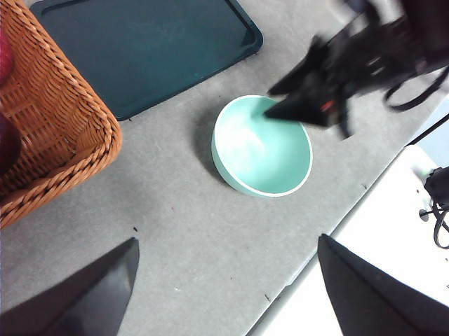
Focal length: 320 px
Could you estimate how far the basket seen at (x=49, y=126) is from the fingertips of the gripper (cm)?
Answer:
The gap is 27.1 centimeters.
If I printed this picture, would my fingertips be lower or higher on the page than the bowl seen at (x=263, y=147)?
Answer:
The fingertips are lower in the picture.
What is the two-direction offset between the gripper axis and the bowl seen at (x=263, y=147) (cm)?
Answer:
Move the gripper 4.3 centimeters right and 4.8 centimeters down.
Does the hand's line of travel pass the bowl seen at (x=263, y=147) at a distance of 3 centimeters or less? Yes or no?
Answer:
no
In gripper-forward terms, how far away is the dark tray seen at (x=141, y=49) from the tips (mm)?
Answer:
It's 312 millimeters.
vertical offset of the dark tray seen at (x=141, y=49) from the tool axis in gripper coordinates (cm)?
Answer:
Move 7.1 centimeters up.
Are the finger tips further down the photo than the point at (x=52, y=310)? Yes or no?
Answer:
No.
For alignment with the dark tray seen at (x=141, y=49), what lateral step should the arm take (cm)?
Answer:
Looks like 10.9 centimeters left.
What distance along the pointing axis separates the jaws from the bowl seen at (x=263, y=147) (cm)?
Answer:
It's 29.3 centimeters.
